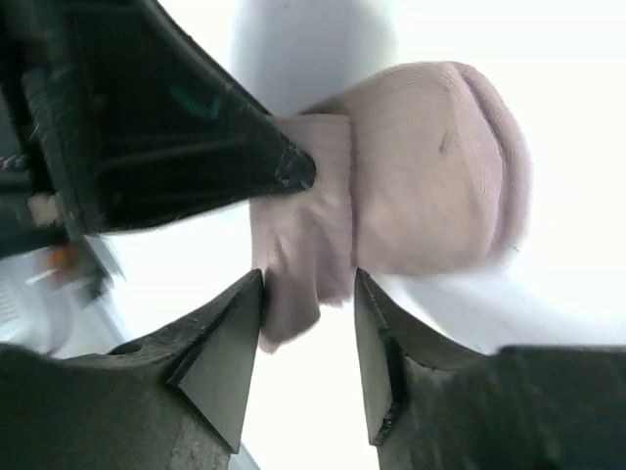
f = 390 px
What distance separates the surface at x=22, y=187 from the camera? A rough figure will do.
Somewhere near 11cm.
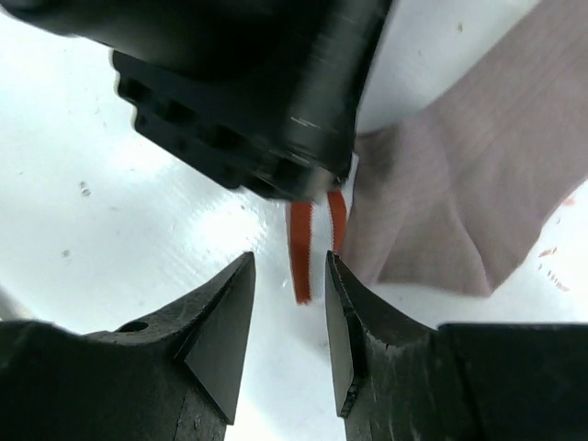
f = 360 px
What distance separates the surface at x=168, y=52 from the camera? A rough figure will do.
Somewhere near 7cm.
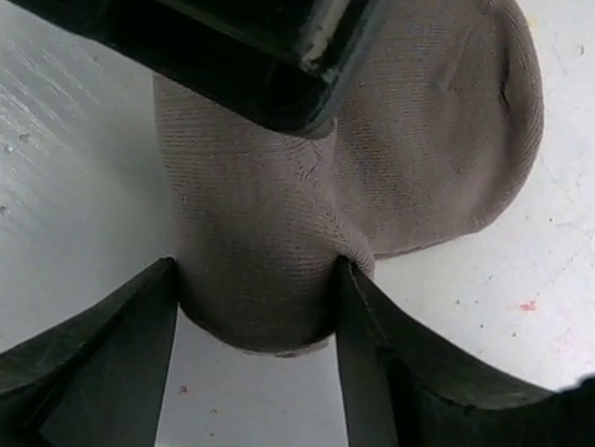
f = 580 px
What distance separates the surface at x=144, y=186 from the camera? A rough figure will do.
Somewhere near 16cm.
